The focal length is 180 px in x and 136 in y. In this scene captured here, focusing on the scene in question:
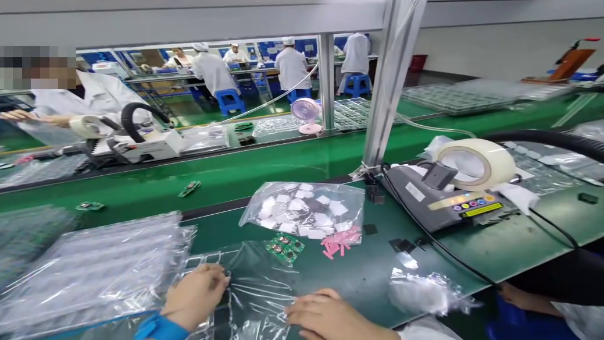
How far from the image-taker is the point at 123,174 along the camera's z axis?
2.443 feet

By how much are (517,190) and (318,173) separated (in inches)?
31.26

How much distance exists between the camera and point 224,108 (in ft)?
10.78

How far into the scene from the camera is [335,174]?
104.3 cm

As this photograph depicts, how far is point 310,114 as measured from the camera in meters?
0.73

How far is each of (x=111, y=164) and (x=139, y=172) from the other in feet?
0.43

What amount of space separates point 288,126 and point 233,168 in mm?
395

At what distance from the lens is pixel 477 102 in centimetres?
88.2

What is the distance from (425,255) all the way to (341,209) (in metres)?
0.21

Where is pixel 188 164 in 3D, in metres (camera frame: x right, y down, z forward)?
(-0.521, -0.038, 0.913)

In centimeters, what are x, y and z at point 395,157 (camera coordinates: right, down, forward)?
(46.5, -8.3, 86.4)

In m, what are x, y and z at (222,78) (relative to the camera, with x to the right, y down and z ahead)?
(-1.274, -1.965, 2.987)

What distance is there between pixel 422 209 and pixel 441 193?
68 millimetres

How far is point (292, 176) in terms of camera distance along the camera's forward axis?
1.07 metres

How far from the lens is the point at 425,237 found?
1.270 feet

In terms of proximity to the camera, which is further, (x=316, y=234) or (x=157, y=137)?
(x=157, y=137)

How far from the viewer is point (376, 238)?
404 millimetres

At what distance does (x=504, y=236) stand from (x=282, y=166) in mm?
855

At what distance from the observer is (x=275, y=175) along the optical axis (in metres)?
1.07
